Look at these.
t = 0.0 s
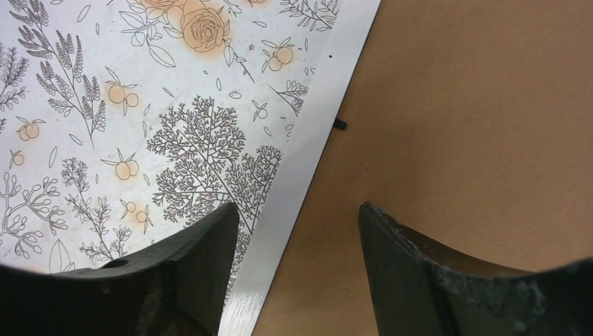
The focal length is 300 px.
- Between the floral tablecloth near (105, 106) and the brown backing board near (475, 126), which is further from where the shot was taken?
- The farther one is the floral tablecloth.
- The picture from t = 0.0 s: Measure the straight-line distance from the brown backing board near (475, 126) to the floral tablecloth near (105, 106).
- It comes to 21.3 centimetres.
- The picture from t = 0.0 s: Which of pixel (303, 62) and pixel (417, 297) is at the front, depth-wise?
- Pixel (417, 297) is closer.
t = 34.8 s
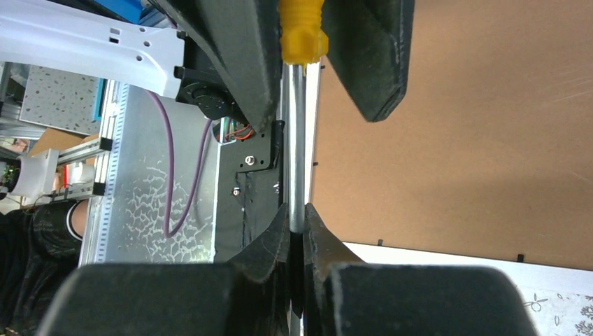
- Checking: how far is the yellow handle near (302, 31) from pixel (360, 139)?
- ~27.8 centimetres
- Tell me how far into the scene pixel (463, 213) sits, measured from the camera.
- The depth is 27.6 centimetres.
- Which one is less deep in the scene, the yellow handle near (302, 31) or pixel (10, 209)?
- Pretty sure it's the yellow handle near (302, 31).
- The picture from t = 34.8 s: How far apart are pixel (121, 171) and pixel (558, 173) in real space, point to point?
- That's roughly 75.1 centimetres.
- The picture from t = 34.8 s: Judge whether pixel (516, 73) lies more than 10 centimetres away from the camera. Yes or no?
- yes
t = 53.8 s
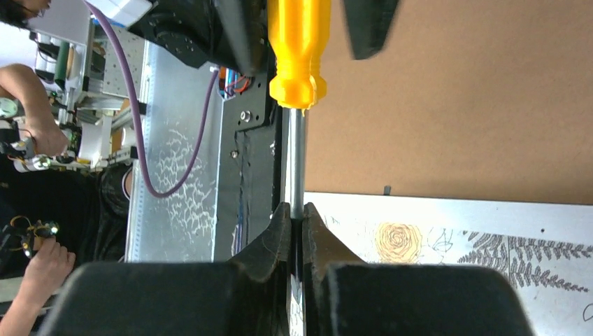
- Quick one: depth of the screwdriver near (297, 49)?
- It's roughly 8.2 centimetres from the lens.
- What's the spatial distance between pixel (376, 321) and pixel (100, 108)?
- I get 247.7 centimetres.
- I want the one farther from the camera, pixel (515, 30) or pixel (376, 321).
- I think pixel (515, 30).
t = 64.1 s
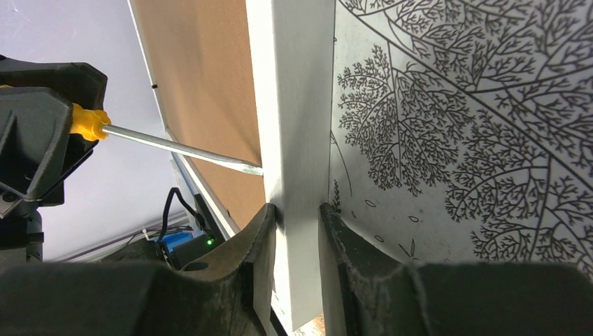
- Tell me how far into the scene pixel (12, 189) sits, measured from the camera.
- Somewhere near 17.2 centimetres.
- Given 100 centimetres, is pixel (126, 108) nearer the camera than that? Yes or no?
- yes
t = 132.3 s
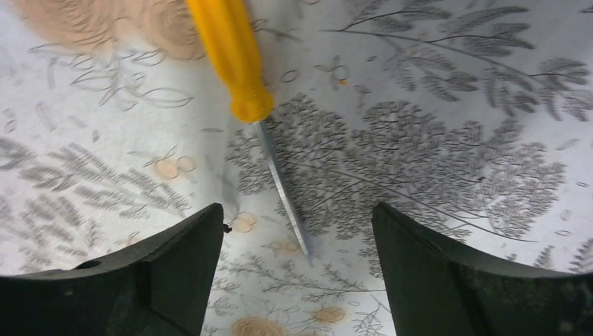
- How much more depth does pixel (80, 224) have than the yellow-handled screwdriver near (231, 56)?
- Close to 6.1 centimetres.
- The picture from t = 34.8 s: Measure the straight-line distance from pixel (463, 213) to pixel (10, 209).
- Approximately 134.4 centimetres.
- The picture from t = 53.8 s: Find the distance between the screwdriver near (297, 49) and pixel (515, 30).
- Estimated: 15.3 centimetres.
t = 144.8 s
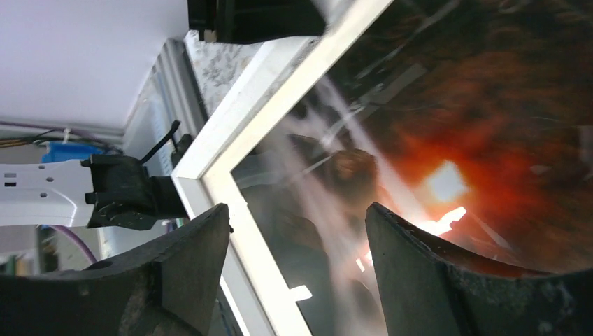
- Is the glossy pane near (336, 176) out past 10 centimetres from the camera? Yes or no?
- yes
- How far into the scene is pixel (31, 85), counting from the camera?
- Its depth is about 53.6 centimetres.
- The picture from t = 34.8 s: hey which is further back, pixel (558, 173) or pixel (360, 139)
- Pixel (360, 139) is further away.
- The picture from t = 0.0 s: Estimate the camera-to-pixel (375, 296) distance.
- Somewhere near 11.0 centimetres.
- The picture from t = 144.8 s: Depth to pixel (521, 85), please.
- The camera is 18.3 centimetres from pixel (521, 85).
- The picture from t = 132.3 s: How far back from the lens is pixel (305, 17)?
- That's 10.8 centimetres.
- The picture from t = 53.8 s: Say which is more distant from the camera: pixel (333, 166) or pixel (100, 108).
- It's pixel (100, 108).
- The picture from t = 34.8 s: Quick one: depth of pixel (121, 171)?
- It's roughly 67.8 centimetres from the lens.
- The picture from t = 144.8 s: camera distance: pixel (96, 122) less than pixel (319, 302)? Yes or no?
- no
